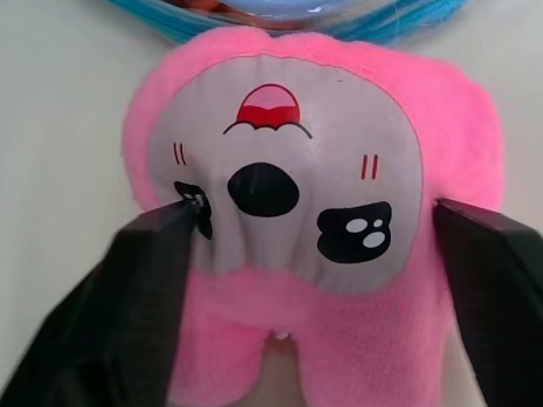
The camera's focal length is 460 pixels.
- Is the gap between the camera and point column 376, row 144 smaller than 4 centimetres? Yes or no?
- No
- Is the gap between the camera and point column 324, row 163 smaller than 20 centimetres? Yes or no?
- Yes
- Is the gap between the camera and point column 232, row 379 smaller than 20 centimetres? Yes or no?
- Yes
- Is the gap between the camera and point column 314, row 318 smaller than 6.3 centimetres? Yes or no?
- No
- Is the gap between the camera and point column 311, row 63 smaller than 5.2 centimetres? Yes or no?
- No
